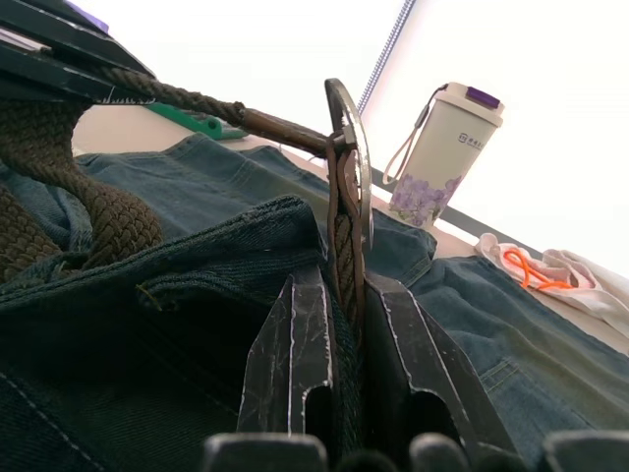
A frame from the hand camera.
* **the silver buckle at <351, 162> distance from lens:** 0.10m
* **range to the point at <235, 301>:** 0.10m
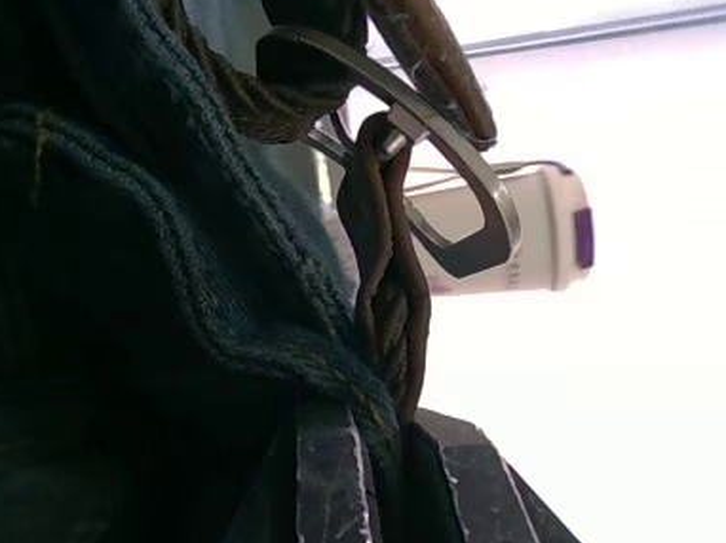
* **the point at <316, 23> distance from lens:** 0.11m
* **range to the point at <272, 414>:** 0.09m
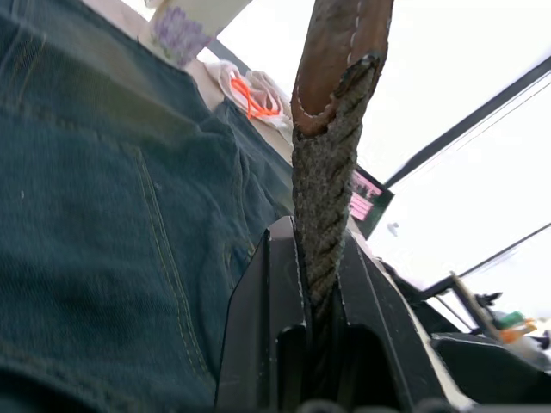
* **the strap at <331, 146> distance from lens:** 0.06m
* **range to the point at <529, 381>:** 0.16m
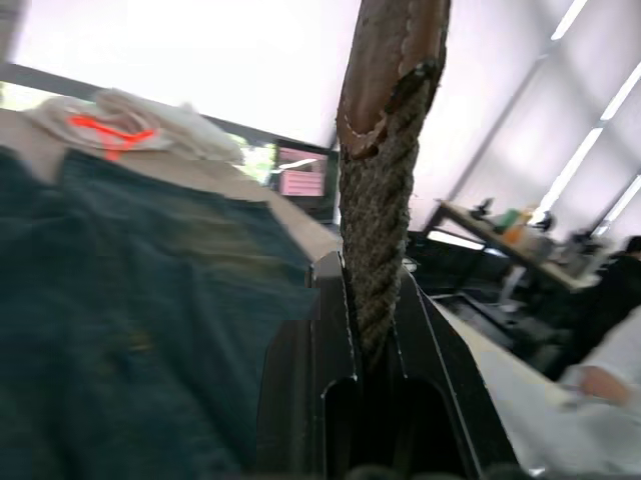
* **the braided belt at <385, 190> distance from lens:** 0.06m
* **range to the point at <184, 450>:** 0.20m
